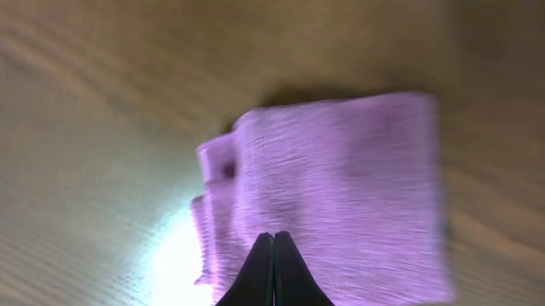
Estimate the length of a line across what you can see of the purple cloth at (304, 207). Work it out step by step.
Actual size ≈ 17.7 cm
Opposite edges: (193, 217), (439, 195)
Apparent size = √((439 - 193)² + (217 - 195)²) = 247 px
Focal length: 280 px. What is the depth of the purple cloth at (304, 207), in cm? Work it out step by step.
Distance = focal length · actual size / apparent size = 280 · 17.7 / 247 = 20.1 cm
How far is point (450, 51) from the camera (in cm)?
18.2
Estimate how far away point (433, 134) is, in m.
0.188
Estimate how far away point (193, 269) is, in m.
0.213
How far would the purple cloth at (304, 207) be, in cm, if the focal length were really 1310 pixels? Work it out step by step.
Distance = focal length · actual size / apparent size = 1310 · 17.7 / 247 = 93.9 cm
